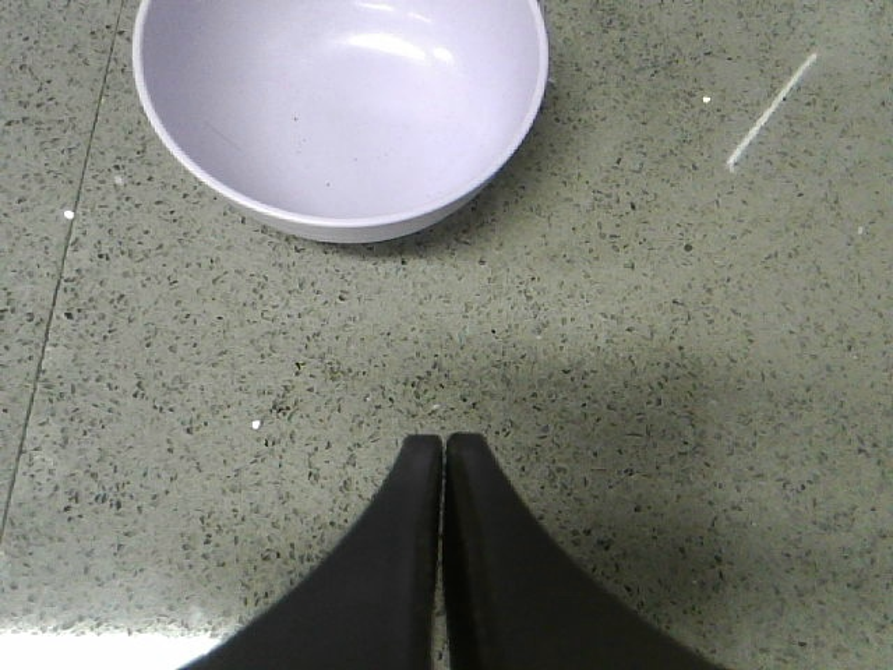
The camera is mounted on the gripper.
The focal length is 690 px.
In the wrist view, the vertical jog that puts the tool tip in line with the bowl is 0.044 meters up.
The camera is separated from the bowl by 0.273 meters.
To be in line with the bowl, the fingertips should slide 0.035 meters left.
